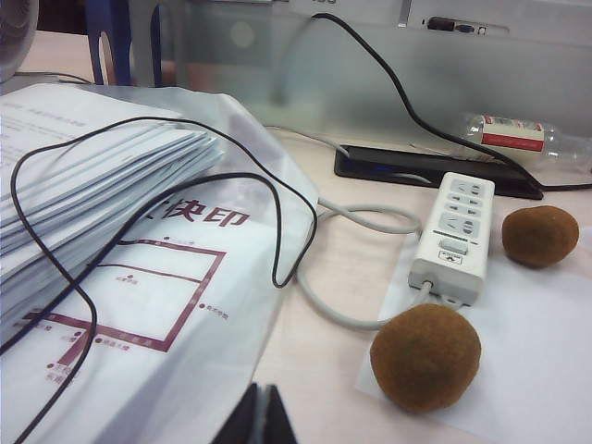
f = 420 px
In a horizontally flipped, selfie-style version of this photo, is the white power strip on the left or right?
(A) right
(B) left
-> (B)
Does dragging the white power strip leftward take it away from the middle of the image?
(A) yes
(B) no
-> (B)
